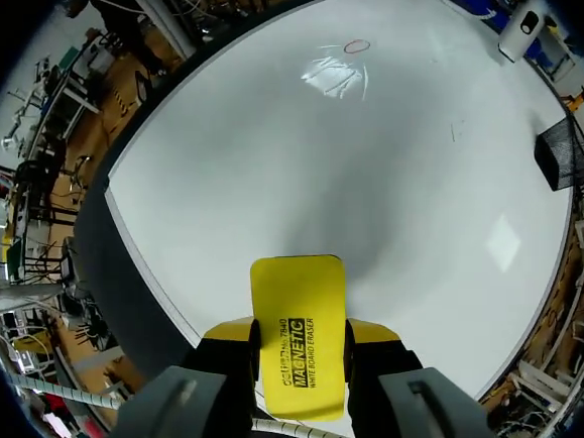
Between the spot at pixel [334, 384] and the spot at pixel [149, 226], the more distant from the lens is the spot at pixel [149, 226].
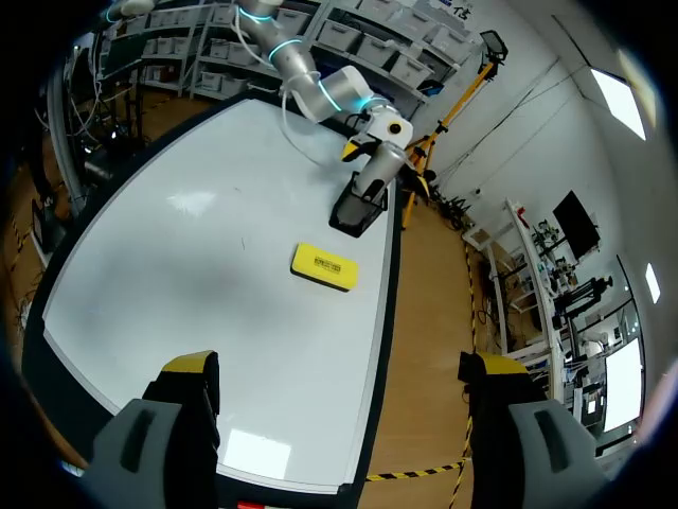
Between the spot at pixel [208, 296] and the spot at pixel [235, 422], the more distant from the lens is the spot at pixel [208, 296].
